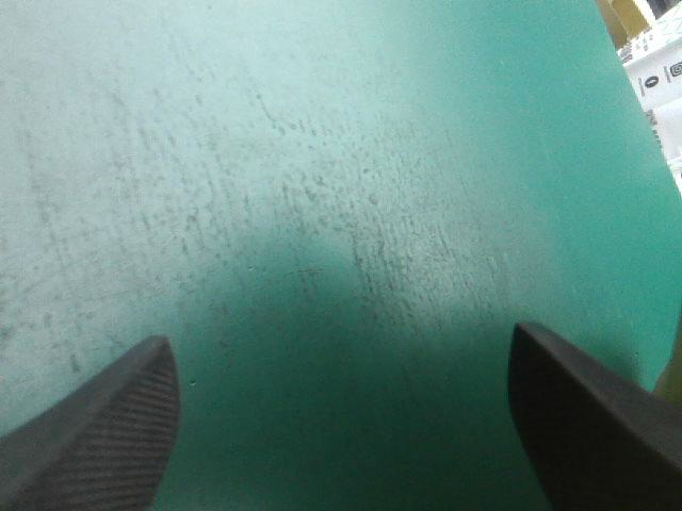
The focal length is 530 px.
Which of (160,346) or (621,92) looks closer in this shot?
(160,346)

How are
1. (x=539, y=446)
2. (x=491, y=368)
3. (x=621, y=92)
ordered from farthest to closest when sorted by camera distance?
(x=621, y=92), (x=491, y=368), (x=539, y=446)

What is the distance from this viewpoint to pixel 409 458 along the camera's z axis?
1.159ft

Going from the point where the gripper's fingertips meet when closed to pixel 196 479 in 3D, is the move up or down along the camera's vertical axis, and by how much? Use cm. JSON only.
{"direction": "down", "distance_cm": 9.7}

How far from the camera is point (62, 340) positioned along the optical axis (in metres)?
0.26

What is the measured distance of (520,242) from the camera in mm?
508

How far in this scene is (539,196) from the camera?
0.55m

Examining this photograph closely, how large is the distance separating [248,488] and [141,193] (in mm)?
175

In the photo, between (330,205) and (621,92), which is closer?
(330,205)

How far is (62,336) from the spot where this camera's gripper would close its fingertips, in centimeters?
19.5

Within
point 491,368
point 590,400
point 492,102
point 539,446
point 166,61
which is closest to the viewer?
point 590,400

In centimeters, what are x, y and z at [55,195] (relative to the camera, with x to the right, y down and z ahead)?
(-14.7, -1.8, 27.8)

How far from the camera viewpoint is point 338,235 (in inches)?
14.94

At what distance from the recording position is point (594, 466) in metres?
0.09

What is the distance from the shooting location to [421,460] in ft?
1.17

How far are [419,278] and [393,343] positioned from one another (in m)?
0.06

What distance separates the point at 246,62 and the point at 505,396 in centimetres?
32.7

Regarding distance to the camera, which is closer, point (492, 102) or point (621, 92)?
point (492, 102)

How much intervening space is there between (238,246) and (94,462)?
0.25 metres

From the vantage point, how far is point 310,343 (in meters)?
0.34

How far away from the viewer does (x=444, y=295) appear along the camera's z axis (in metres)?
0.42

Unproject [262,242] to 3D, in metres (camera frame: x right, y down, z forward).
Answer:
(-0.048, 0.008, 0.341)

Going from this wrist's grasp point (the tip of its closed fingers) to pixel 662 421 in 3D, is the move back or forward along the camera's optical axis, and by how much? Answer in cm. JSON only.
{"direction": "back", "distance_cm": 4.3}

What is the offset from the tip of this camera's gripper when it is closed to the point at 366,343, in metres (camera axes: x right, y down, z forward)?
(0.019, 0.047, 0.242)

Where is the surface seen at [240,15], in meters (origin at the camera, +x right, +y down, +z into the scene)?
(-0.071, -0.158, 0.391)

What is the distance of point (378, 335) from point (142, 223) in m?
0.18

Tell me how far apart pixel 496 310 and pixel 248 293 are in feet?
0.76
